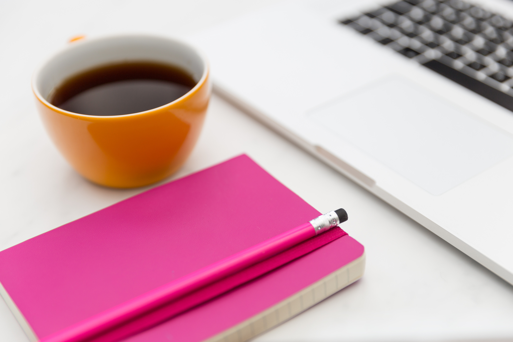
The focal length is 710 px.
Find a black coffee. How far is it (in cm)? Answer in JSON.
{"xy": [122, 88], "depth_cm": 39.7}
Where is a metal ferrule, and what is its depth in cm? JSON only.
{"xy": [325, 222], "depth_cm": 34.3}
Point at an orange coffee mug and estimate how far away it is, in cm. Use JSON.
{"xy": [124, 133], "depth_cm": 35.5}
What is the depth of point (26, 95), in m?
0.478
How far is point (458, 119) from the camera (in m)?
0.414
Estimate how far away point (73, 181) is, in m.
0.405
